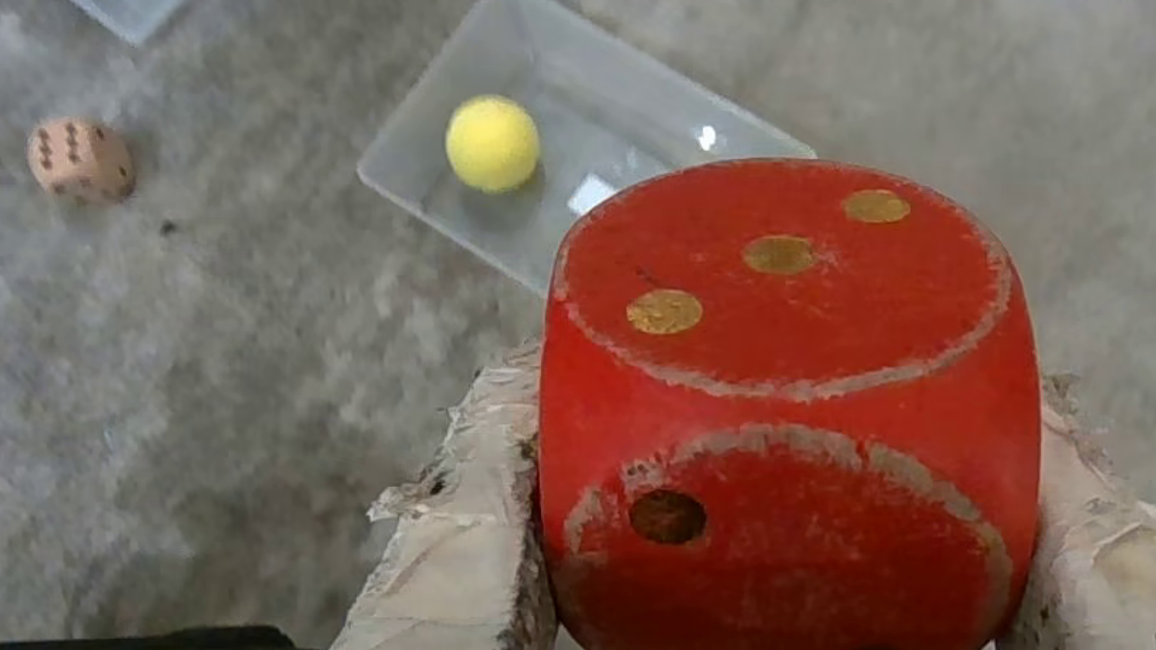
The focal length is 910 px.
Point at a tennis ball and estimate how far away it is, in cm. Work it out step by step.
Position in the image: (490, 141)
Opposite edges: (492, 95), (492, 192)
Size in the image = 192 - 95 = 97 px
True size: about 6.8 cm
Depth = focal length * true size / size in the image = 910 * 6.8 / 97 = 63.8 cm
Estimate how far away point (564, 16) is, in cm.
66.0
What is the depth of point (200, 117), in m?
0.731
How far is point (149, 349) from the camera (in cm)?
70.1
